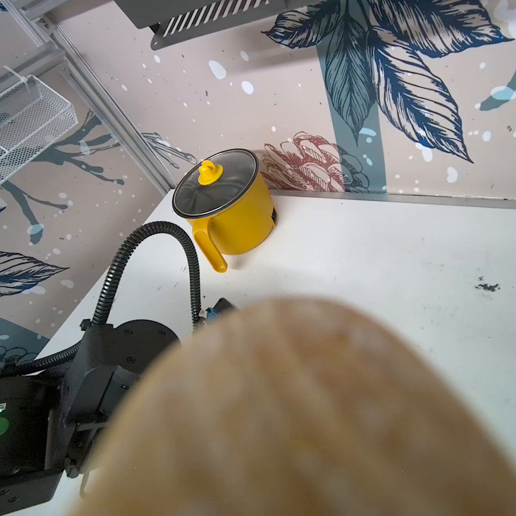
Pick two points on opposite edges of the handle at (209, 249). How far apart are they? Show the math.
Real size ≈ 9.5 cm
Endpoints: (198, 219), (218, 271)
Size in the image = √((218 - 198)² + (271 - 219)²) = 56 px
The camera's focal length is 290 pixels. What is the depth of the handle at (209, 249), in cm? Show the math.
Depth = focal length × real size / size in the image = 290 × 9.5 / 56 = 49.2 cm
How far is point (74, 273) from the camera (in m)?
0.702
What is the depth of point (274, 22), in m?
0.434
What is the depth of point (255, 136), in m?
0.613
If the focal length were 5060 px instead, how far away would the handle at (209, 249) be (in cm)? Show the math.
Depth = focal length × real size / size in the image = 5060 × 9.5 / 56 = 858.4 cm
